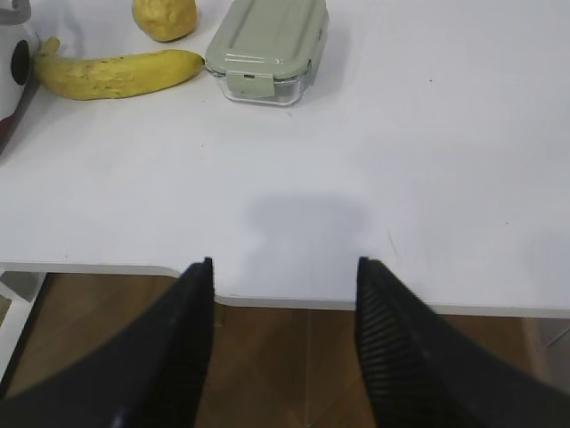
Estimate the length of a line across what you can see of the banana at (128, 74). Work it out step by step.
Physical size ≈ 15.8 cm
Endpoints: (35, 65), (185, 80)
Size in pixels = √((185 − 35)² + (80 − 65)²) = 151 px
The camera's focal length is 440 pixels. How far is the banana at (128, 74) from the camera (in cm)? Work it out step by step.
Distance = focal length × physical size ÷ size in pixels = 440 × 15.8 ÷ 151 = 46.0 cm
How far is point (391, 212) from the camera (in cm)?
36.7
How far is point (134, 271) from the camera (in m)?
0.362
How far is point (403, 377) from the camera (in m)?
0.081
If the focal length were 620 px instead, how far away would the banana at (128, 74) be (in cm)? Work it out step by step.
Distance = focal length × physical size ÷ size in pixels = 620 × 15.8 ÷ 151 = 64.9 cm
